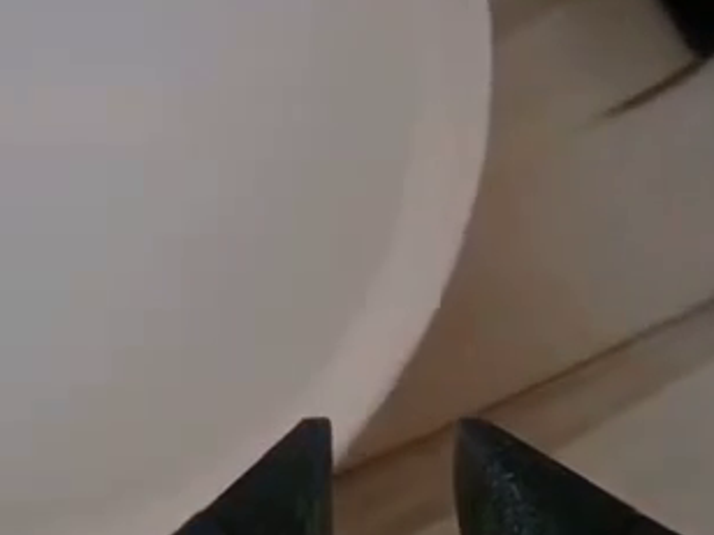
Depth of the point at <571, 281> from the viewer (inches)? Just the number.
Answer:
5.1
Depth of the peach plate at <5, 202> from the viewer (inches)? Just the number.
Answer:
5.4
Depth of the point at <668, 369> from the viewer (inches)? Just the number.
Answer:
5.1
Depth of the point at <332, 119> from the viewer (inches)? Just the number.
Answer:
5.2
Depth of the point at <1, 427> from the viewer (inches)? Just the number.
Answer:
5.4
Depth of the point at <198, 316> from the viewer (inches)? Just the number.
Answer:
5.3
